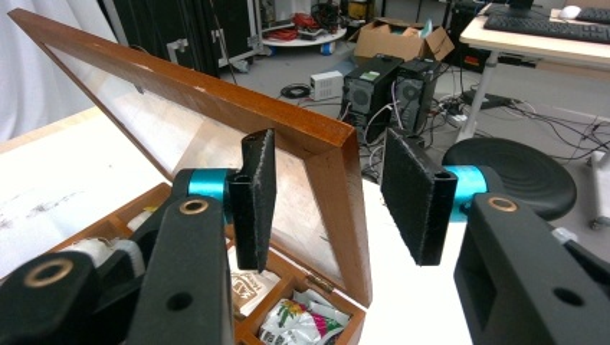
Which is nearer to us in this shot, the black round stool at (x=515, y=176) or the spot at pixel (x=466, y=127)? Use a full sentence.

Comparing the black round stool at (x=515, y=176) with the spot at pixel (x=466, y=127), the nearer to the camera is the black round stool at (x=515, y=176).

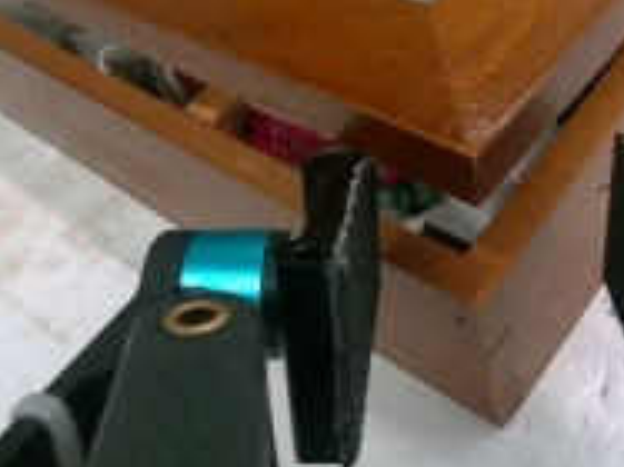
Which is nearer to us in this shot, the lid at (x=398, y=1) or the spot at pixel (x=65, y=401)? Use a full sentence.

Comparing the lid at (x=398, y=1) with the spot at pixel (x=65, y=401), the nearer to the camera is the spot at pixel (x=65, y=401).

